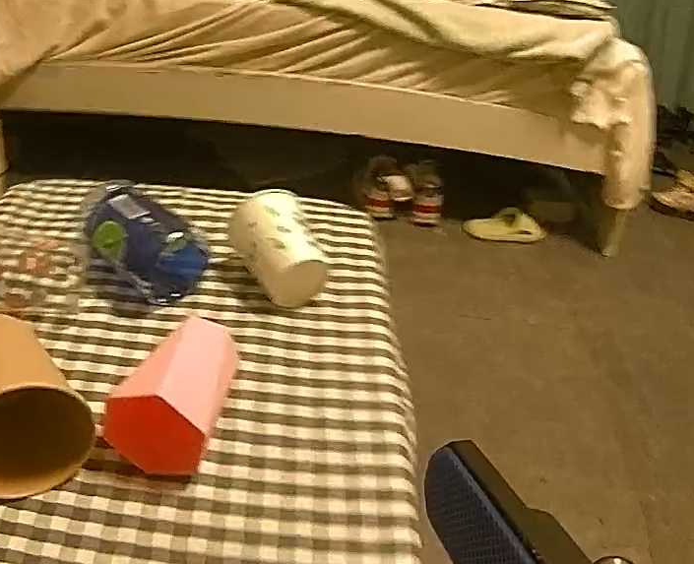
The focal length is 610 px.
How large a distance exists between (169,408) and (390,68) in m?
1.301

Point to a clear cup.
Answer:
(30, 274)

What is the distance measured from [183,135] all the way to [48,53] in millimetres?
546

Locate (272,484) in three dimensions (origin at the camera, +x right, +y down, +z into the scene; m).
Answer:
(-0.042, 0.125, 0.359)

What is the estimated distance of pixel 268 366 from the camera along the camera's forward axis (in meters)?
0.442

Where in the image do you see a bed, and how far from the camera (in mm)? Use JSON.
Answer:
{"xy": [295, 28], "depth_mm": 1395}

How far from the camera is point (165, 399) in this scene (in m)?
0.315

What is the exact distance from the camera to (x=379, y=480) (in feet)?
1.232

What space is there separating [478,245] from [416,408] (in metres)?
0.660

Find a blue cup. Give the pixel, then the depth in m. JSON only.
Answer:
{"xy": [143, 244], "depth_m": 0.453}

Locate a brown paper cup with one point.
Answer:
(10, 407)

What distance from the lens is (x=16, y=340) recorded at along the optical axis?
316mm

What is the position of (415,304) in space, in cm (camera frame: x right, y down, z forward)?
(16.3, 5.2, 142.1)

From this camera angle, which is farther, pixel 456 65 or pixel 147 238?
pixel 456 65

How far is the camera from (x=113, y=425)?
1.079ft

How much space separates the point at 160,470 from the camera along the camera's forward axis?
1.121ft

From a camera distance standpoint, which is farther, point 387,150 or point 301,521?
point 387,150

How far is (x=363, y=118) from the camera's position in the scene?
1510 mm

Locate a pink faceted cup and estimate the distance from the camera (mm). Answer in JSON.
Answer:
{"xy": [177, 402], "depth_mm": 320}

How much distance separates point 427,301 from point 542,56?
2.216ft

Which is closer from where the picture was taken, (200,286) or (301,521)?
(301,521)

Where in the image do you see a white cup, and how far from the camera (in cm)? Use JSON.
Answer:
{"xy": [281, 249], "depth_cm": 47.8}

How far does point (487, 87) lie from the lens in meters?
1.480
